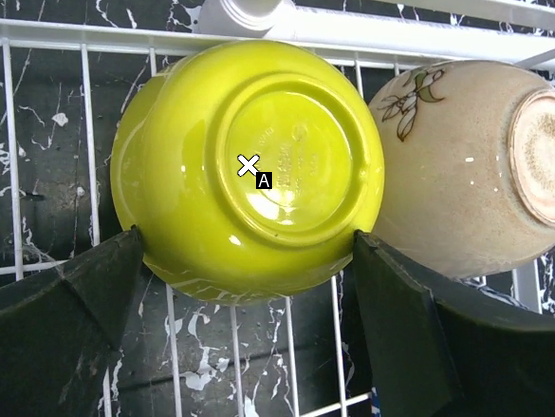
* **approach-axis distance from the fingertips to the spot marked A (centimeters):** 0.9
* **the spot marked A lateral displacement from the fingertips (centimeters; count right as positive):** 0.2
